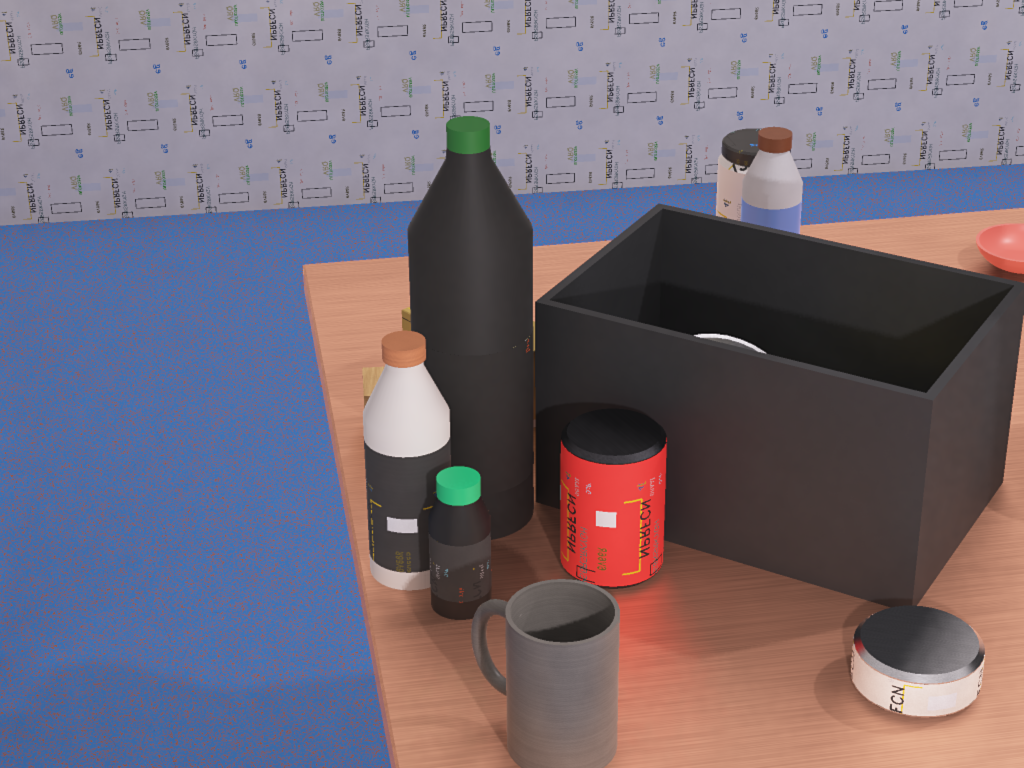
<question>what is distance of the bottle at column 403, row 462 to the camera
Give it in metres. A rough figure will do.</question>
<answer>1.4 metres</answer>
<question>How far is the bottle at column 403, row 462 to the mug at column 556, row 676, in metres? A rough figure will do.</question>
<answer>0.2 metres</answer>
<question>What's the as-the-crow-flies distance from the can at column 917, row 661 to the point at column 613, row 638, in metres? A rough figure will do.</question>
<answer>0.2 metres</answer>
